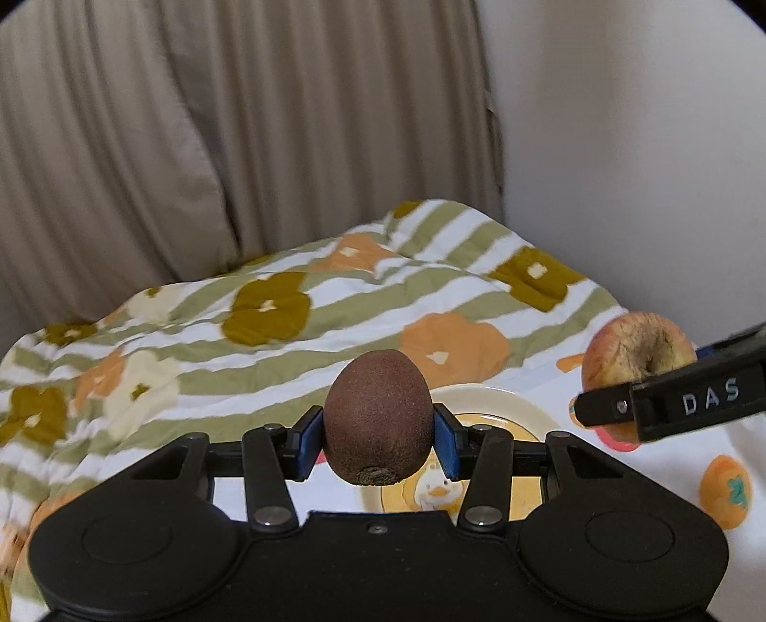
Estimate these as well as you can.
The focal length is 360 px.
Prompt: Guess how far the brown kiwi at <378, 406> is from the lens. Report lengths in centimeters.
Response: 13.2

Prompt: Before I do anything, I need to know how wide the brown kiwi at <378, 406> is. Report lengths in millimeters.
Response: 43

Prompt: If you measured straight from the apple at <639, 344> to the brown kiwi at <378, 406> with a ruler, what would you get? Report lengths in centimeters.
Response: 13.0

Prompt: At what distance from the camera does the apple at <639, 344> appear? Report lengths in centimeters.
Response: 14.1

